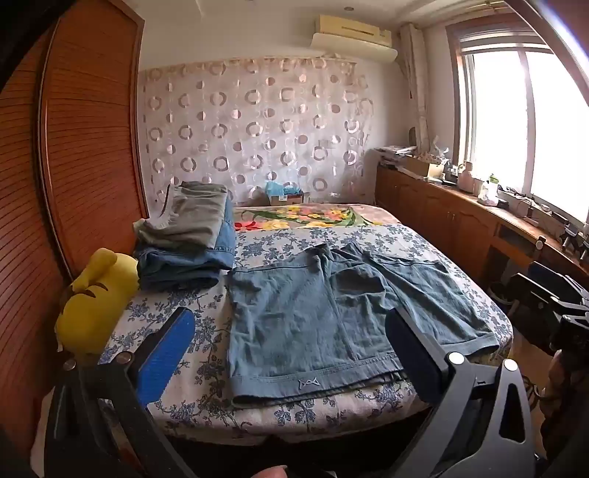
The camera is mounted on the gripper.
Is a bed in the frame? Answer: Yes
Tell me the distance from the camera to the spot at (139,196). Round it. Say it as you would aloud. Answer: One hundred eleven centimetres
